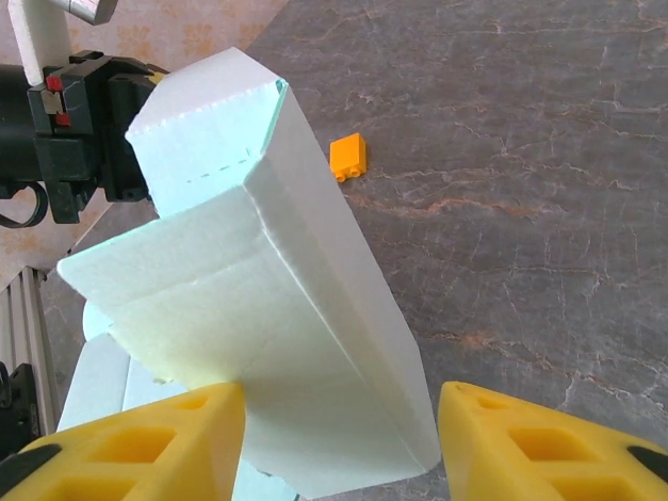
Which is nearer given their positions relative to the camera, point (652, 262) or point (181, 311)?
point (181, 311)

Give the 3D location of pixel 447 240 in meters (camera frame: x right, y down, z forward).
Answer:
(0.087, -0.008, 0.318)

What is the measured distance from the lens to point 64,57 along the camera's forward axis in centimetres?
19.7

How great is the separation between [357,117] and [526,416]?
395mm

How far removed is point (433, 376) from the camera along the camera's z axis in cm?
28.0

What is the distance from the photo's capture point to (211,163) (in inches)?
3.78

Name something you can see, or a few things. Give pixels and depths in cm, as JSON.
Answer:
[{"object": "tiny orange block", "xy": [348, 156], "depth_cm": 39.0}]

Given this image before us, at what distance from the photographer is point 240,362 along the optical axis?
0.088m

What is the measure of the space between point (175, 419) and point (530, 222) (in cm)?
27.8

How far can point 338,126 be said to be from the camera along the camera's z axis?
17.37 inches

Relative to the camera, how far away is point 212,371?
0.295 ft

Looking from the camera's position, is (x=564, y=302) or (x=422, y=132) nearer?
(x=564, y=302)

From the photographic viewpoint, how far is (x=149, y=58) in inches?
24.98

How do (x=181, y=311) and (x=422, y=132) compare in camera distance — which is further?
(x=422, y=132)

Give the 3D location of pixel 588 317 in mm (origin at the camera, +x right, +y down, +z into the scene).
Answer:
(154, 40, 248)

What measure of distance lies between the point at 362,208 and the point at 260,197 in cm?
30.9

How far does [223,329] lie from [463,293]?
9.45 inches

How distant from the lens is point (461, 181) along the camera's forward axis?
333 mm
